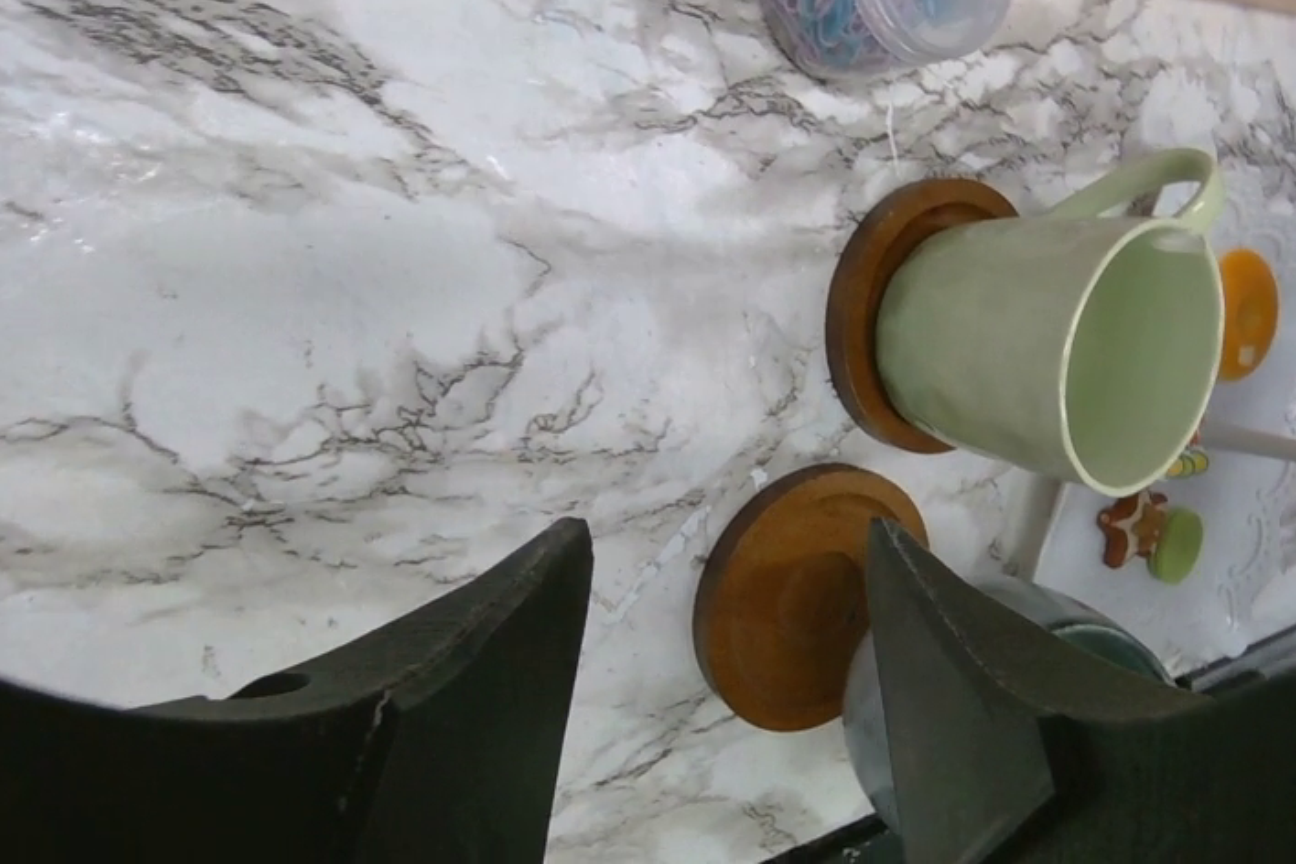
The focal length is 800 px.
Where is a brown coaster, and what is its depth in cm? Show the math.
Pixel: (782, 621)
Edges: (736, 713), (856, 468)
Apparent size = √((856 − 736)² + (713 − 468)²) = 273 px
Actual size ≈ 10.3 cm
Distance = focal length × actual size / apparent size = 800 × 10.3 / 273 = 30.2 cm
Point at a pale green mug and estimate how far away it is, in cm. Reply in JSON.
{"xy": [1051, 310], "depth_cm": 22.7}
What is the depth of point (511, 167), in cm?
22.3
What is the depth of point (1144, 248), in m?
0.259
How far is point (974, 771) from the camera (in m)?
0.076
